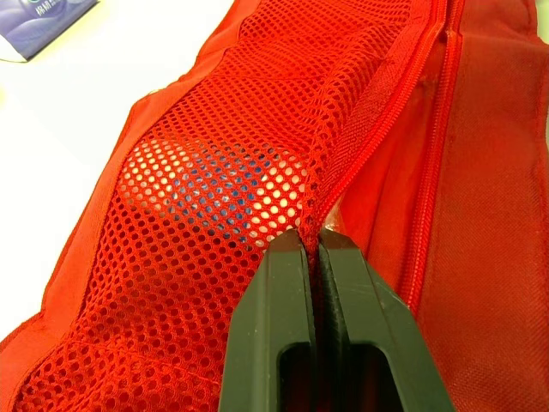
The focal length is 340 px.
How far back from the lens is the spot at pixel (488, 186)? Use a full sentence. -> Seen from the camera, the spot at pixel (488, 186) lies at a depth of 4.8 inches.
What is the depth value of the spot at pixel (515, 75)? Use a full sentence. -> Seen from the camera, the spot at pixel (515, 75) lies at a depth of 5.8 inches.
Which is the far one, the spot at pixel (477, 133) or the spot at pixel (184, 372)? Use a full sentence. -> Comparing the spot at pixel (477, 133) with the spot at pixel (184, 372), the object at greater depth is the spot at pixel (477, 133).
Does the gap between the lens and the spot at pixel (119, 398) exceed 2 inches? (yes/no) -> Yes.
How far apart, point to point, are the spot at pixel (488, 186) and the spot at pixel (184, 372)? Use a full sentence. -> Measured point to point, the spot at pixel (488, 186) and the spot at pixel (184, 372) are 4.7 inches apart.
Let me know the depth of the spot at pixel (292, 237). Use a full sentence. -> Seen from the camera, the spot at pixel (292, 237) lies at a depth of 3.4 inches.
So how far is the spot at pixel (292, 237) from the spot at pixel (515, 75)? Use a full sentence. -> The vector from the spot at pixel (292, 237) to the spot at pixel (515, 75) has a length of 5.3 inches.
